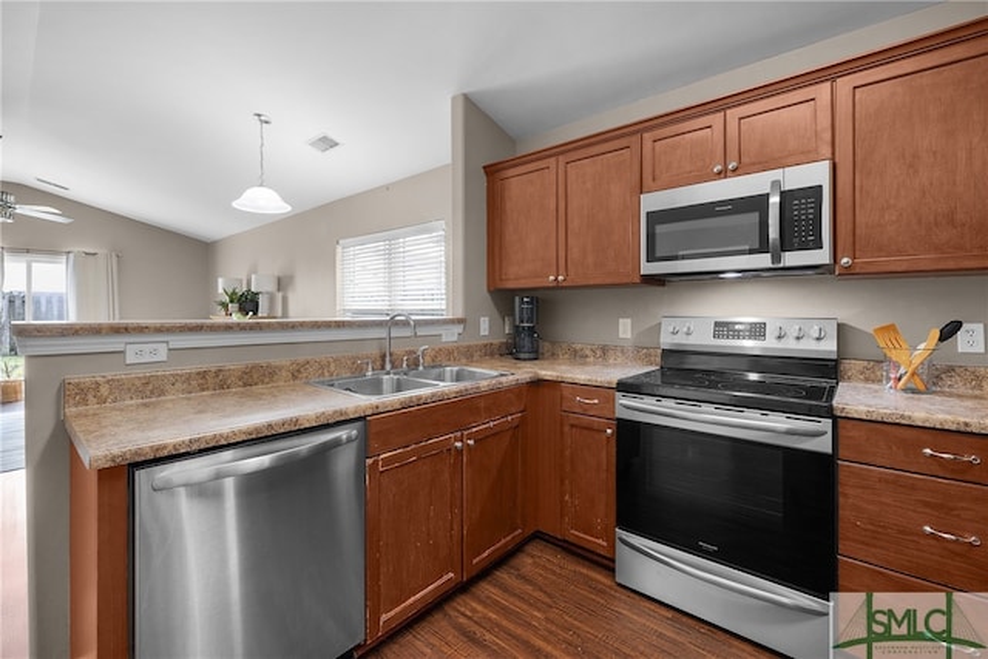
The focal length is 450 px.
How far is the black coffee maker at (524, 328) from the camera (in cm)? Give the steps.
Opposite edges: (526, 295), (525, 360)
Physical size ≈ 40.0 cm
Apparent size = √((526 - 525)² + (360 - 295)²) = 65 px
Distance = focal length · physical size / apparent size = 450 · 40.0 / 65 = 276.9 cm
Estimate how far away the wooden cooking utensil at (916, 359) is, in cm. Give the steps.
Opposite edges: (935, 328), (918, 390)
Physical size ≈ 24.0 cm
Apparent size = √((935 - 918)² + (390 - 328)²) = 64 px
Distance = focal length · physical size / apparent size = 450 · 24.0 / 64 = 168.8 cm
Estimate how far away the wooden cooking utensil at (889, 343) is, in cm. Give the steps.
Opposite edges: (878, 325), (905, 368)
Physical size ≈ 19.7 cm
Apparent size = √((905 - 878)² + (368 - 325)²) = 51 px
Distance = focal length · physical size / apparent size = 450 · 19.7 / 51 = 173.8 cm
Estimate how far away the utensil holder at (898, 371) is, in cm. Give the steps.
Opposite edges: (883, 371), (933, 371)
Physical size ≈ 19.7 cm
Apparent size = 933 - 883 = 50 px
Distance = focal length · physical size / apparent size = 450 · 19.7 / 50 = 177.3 cm
